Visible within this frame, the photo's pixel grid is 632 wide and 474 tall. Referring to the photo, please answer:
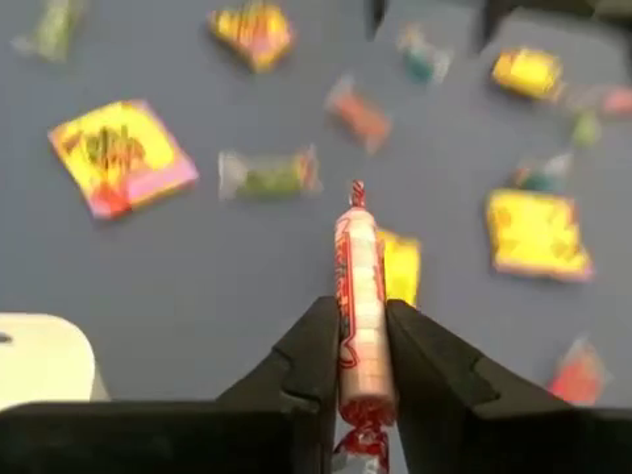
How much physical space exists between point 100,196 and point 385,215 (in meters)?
0.21

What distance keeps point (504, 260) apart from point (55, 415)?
1.134ft

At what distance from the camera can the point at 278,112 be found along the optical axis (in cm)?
36.9

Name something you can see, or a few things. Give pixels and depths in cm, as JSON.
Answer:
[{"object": "pink stick", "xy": [357, 310], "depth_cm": 9.9}]

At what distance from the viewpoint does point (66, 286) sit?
26.1 cm

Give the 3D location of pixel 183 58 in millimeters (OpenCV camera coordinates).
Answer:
(-116, -157, 377)

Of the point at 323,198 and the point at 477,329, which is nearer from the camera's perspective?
the point at 477,329

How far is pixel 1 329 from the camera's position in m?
0.17

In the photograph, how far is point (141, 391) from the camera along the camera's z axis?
241 mm

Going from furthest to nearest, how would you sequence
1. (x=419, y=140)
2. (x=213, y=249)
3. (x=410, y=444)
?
(x=419, y=140) → (x=213, y=249) → (x=410, y=444)

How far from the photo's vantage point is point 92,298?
0.26 meters

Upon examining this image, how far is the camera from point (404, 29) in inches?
18.58

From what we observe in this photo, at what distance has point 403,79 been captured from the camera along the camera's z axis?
428 mm

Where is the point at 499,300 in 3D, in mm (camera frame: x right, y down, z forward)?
(140, 49, 322)

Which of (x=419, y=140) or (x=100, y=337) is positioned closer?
(x=100, y=337)

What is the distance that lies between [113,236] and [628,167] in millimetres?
492

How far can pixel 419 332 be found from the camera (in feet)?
0.27

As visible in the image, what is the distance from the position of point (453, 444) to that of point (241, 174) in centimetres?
28.3
